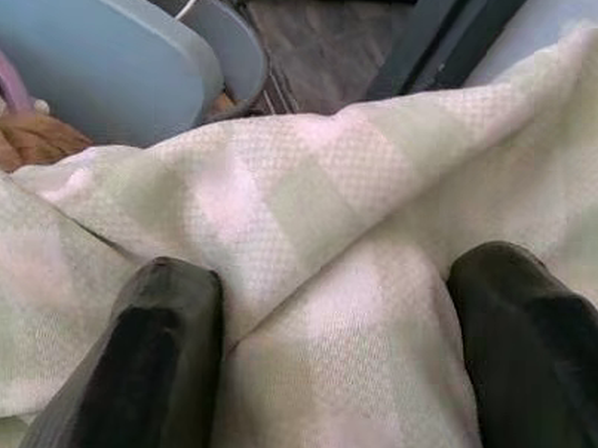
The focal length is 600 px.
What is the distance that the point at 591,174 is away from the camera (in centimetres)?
10.6

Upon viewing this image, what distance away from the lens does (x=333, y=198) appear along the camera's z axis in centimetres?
8.9

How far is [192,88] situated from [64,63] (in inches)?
4.18

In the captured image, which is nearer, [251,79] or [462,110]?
[462,110]

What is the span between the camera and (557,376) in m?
0.063

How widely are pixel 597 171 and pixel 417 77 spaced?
0.620 metres

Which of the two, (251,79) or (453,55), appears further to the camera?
(251,79)

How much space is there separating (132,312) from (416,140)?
0.160 ft

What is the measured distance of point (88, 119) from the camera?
0.468m

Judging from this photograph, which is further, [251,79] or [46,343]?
[251,79]

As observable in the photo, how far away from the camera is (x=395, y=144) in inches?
3.59

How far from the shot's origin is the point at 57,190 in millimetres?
102

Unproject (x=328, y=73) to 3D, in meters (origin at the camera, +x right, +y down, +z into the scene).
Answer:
(0.067, -0.340, 1.359)

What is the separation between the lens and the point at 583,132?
0.351 feet

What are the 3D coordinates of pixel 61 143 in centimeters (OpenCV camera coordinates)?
(-15.9, -5.4, 40.1)

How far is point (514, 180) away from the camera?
0.106m

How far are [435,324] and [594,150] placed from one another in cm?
4.8

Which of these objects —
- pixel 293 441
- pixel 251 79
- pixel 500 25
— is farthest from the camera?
pixel 251 79

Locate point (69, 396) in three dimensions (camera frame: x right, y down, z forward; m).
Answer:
(-0.025, 0.019, 0.064)

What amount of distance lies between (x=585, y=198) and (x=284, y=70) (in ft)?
4.164

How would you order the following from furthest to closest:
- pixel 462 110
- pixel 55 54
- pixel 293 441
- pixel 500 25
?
1. pixel 500 25
2. pixel 55 54
3. pixel 462 110
4. pixel 293 441

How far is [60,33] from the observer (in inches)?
16.87

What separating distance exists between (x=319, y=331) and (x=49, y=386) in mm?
40
